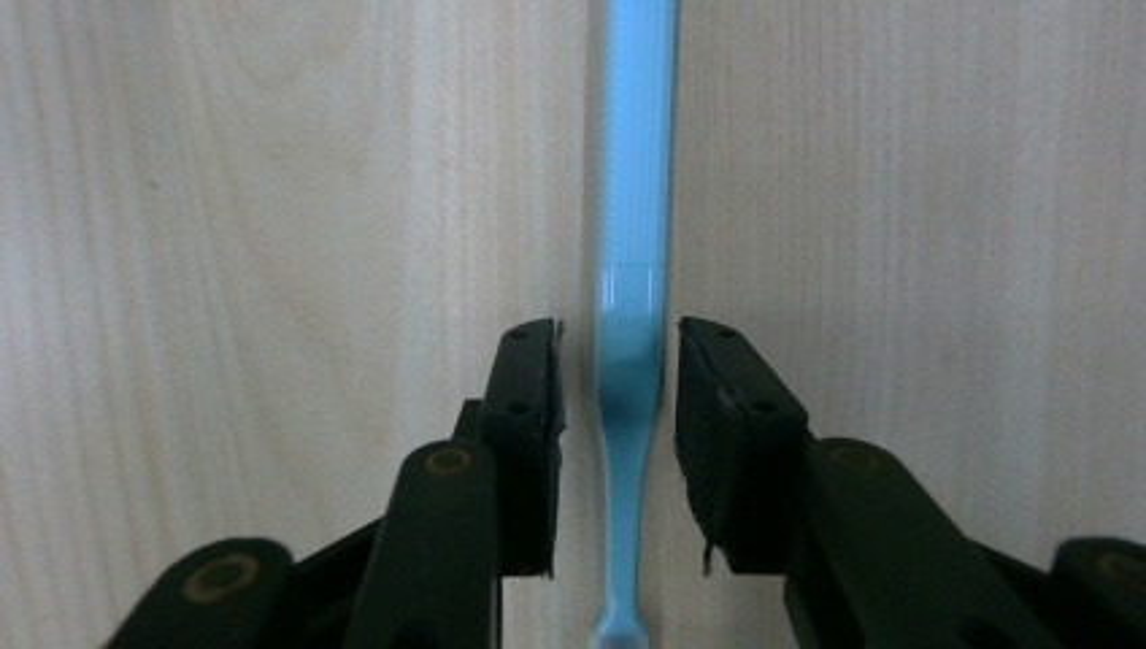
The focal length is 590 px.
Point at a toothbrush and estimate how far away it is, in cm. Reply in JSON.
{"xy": [633, 347], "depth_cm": 11.3}
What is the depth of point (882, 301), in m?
0.113
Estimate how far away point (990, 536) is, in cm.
11.8
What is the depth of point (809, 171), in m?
0.111
